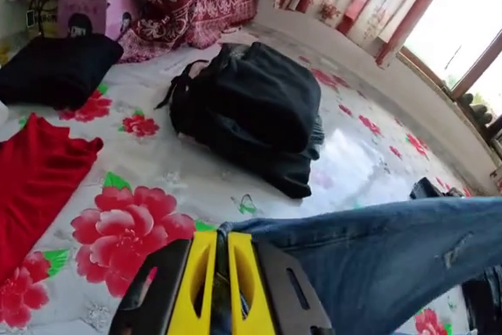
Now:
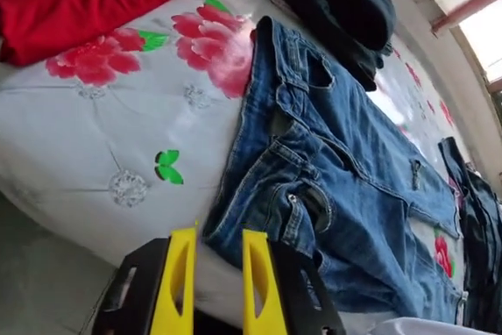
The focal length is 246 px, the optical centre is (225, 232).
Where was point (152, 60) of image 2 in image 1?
[57, 286]
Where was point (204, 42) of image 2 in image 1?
[101, 244]
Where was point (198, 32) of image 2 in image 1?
[96, 233]
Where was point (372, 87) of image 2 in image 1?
[307, 192]
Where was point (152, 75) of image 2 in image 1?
[58, 305]
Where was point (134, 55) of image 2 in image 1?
[42, 285]
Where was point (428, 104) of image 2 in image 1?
[392, 151]
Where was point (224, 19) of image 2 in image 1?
[123, 201]
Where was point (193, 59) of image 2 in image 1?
[91, 271]
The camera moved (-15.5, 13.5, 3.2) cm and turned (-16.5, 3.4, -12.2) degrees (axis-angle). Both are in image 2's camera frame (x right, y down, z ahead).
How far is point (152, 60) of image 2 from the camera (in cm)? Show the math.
In image 1: (57, 286)
Lens distortion: too large to triangulate
Estimated depth ≈ 22.8 cm
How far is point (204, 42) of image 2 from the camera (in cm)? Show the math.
In image 1: (101, 244)
Lens distortion: too large to triangulate
Estimated depth ≈ 26.4 cm
